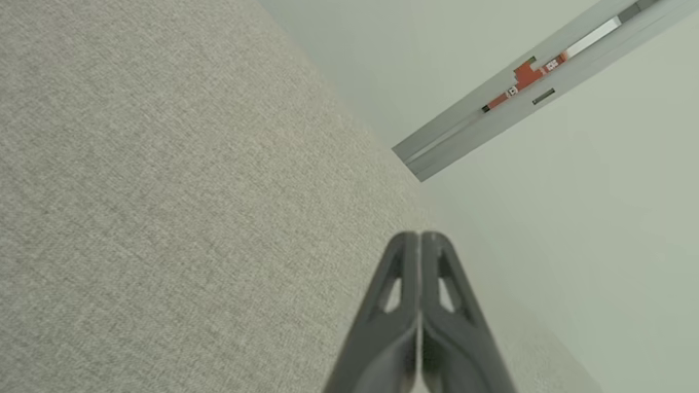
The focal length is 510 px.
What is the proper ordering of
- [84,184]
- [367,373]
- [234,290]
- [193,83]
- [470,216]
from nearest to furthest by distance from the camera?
[367,373] < [84,184] < [234,290] < [193,83] < [470,216]

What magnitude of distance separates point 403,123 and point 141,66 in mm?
562

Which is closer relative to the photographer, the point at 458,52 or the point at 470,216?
the point at 458,52

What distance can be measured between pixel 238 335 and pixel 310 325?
4.5 cm

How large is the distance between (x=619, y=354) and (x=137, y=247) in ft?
3.489

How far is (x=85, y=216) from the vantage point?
8.04 inches

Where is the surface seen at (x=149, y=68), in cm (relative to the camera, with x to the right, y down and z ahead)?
(-10.3, -6.6, 27.4)

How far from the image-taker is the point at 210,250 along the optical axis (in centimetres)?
23.8

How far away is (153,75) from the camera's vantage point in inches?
10.76

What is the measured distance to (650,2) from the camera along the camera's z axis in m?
0.644

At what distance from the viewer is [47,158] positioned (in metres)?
0.206

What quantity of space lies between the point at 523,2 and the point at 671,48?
0.723 ft

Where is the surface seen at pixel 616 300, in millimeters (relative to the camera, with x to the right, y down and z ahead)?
(517, 201, 913)

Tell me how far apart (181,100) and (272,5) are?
0.509 meters

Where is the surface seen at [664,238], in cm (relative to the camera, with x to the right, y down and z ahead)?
(55.2, 7.2, 82.1)

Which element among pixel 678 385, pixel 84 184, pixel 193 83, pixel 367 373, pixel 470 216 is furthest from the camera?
pixel 678 385

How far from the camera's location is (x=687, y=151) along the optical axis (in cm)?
73.3

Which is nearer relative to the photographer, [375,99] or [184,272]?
[184,272]

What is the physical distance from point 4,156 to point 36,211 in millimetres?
24

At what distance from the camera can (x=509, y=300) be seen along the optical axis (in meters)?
0.500

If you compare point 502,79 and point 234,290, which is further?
point 502,79

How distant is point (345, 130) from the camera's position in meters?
0.411

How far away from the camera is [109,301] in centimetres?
19.3
